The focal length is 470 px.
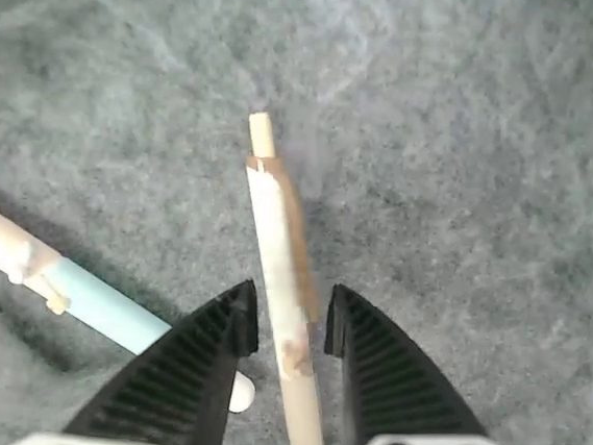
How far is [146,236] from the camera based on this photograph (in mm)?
140

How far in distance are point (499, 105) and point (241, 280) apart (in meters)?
0.092

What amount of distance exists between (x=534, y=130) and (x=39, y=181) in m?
0.144

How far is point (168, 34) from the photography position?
126 millimetres

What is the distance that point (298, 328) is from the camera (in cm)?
13.9

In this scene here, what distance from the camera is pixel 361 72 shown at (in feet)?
0.431

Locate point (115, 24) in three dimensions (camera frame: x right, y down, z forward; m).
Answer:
(-0.048, -0.052, 0.125)

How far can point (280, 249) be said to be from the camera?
0.134 meters

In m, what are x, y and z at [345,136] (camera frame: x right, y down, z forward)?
(0.014, -0.025, 0.135)

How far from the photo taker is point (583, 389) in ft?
0.528

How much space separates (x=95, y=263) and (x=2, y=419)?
63mm

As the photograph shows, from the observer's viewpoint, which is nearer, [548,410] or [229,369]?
[229,369]

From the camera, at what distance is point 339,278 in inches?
5.76

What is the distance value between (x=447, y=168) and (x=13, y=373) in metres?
0.148

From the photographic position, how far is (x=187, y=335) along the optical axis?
107 mm

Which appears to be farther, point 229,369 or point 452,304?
point 452,304

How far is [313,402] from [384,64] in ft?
0.342

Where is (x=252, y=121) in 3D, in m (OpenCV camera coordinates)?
(-0.012, -0.028, 0.130)

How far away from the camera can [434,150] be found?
0.138m

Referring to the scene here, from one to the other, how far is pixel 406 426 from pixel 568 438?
0.120 m
